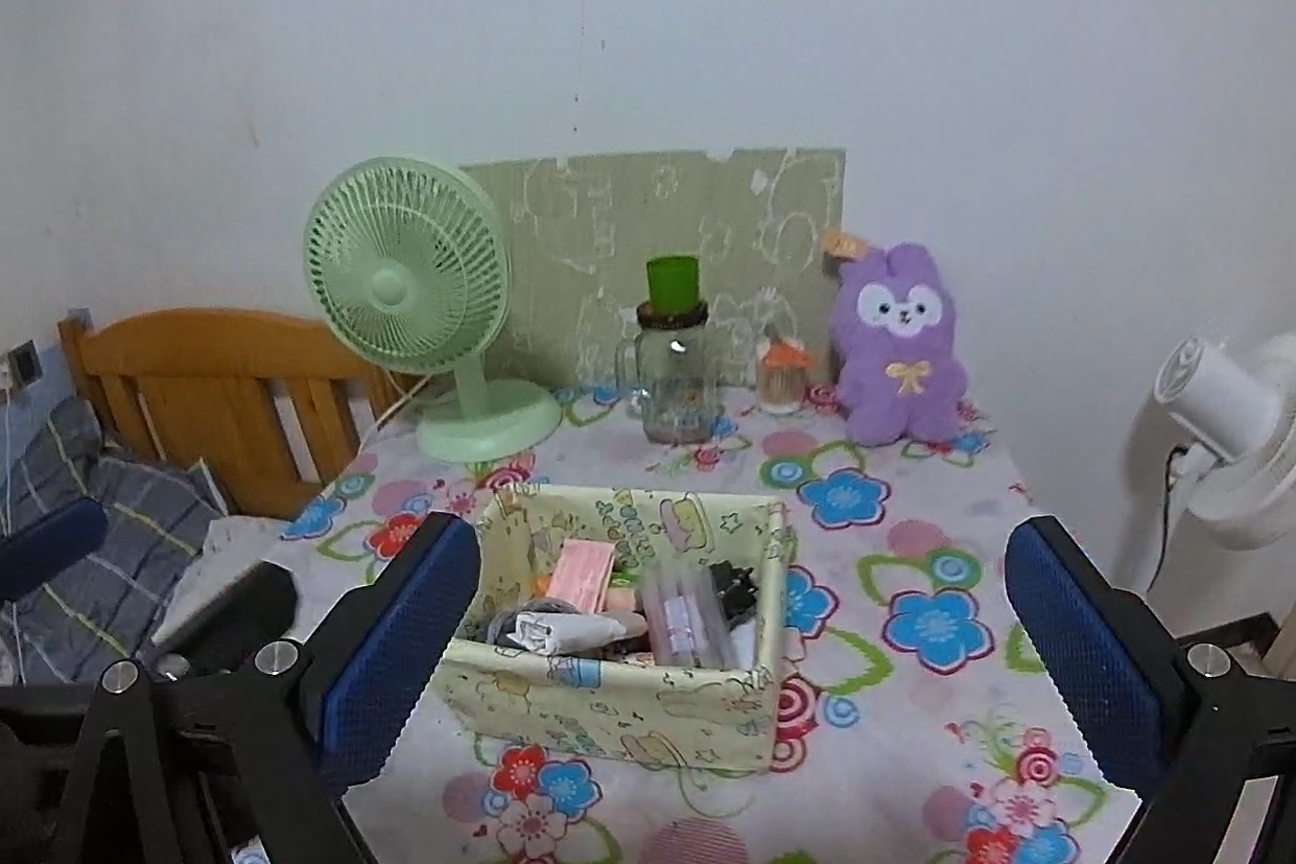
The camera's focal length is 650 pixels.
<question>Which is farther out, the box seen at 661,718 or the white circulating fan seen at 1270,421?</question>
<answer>the white circulating fan</answer>
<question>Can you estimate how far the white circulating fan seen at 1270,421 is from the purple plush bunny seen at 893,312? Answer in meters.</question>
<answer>approximately 0.496 m</answer>
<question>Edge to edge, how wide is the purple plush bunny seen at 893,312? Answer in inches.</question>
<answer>approximately 4.9 in</answer>
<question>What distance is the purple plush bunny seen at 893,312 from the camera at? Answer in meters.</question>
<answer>approximately 0.656 m</answer>
